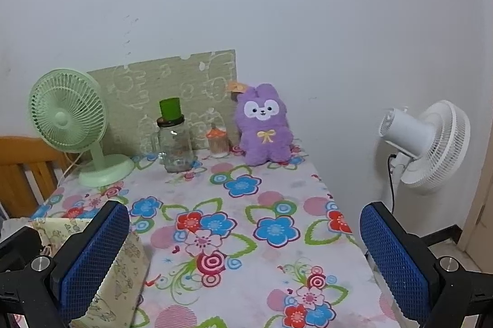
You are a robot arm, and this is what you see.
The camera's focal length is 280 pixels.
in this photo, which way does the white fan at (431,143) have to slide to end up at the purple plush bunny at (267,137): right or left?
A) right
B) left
B
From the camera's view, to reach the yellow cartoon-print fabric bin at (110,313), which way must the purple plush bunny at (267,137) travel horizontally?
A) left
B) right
A
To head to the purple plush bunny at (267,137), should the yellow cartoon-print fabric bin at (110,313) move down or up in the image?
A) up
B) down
A
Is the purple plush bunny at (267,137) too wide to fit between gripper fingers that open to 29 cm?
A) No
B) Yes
A
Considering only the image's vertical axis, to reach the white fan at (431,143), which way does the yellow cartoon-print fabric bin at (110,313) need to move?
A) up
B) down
A
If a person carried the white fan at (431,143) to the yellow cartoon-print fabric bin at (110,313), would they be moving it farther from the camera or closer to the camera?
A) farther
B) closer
B
